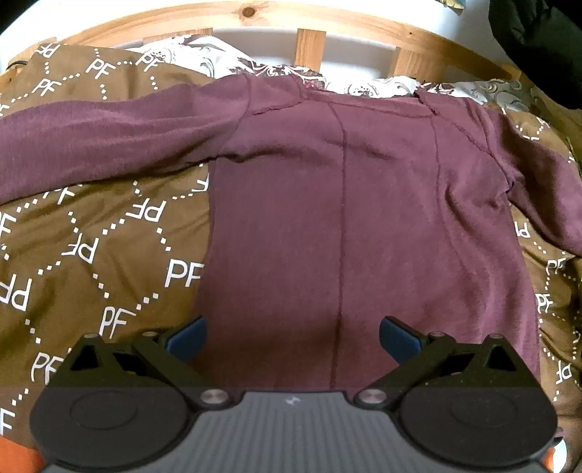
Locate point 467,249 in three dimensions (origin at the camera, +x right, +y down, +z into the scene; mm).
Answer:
(176, -3, 232)

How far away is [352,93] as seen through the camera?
1.204 ft

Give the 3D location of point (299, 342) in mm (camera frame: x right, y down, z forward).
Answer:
(4, 62, 180)

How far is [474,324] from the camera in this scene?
7.05 inches

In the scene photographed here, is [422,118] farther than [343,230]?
Yes

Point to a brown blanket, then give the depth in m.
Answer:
(102, 247), 0.184 m

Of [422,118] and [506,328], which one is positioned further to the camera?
[422,118]

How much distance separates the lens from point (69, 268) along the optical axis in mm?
159

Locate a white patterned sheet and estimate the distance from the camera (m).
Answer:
(363, 85), 0.376 m

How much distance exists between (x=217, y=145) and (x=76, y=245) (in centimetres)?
16.4

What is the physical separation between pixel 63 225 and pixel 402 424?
261mm

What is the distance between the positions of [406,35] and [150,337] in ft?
1.829

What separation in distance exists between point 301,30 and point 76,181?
0.398 meters

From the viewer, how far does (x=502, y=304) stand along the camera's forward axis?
0.654 ft

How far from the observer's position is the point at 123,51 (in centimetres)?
22.1

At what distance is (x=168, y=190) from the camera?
0.773 feet

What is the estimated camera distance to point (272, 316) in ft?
0.616

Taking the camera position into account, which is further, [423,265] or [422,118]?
[422,118]

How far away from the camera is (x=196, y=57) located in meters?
0.303
